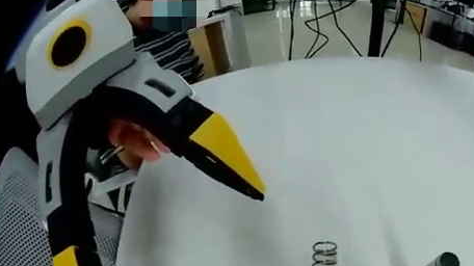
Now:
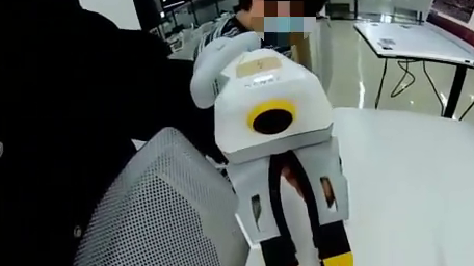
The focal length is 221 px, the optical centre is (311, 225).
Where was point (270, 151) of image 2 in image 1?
moved
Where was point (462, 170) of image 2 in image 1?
[397, 105]
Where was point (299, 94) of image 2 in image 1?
moved
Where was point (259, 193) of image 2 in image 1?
moved
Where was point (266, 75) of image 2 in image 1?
moved
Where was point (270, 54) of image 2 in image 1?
moved
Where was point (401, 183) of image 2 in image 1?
[306, 133]
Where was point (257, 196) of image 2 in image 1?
moved
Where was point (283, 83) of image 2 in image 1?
moved
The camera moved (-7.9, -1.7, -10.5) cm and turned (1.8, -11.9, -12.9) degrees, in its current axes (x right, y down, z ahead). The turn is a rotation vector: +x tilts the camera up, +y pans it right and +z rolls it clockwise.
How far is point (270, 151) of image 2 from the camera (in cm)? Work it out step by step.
Match in image 1: it moved, so can't triangulate
Depth ≈ 13.9 cm
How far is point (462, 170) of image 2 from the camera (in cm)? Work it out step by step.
Match in image 1: (397, 105)
Lens distortion: too large to triangulate
Depth ≈ 31.6 cm
